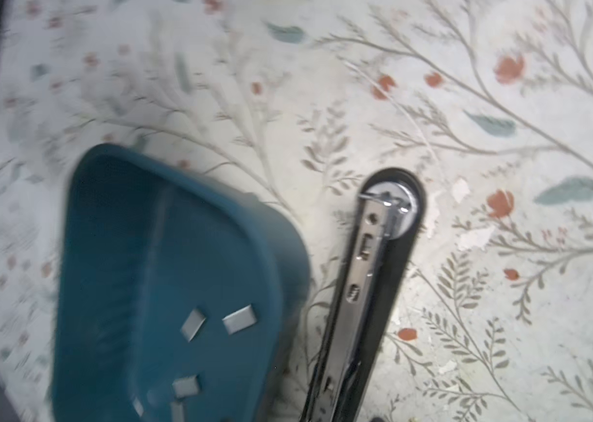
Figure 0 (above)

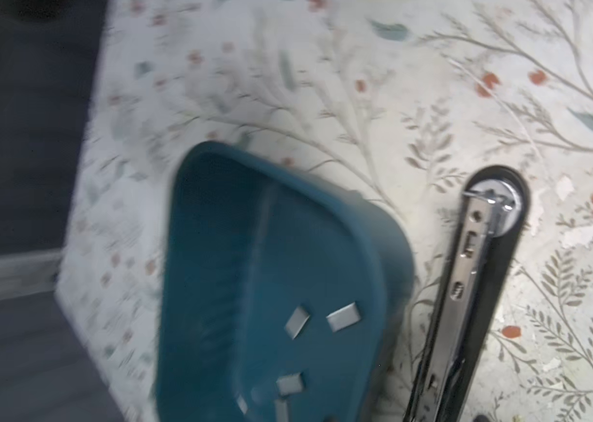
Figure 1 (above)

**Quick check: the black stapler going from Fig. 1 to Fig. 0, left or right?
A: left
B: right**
A

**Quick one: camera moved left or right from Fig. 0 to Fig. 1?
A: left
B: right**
A

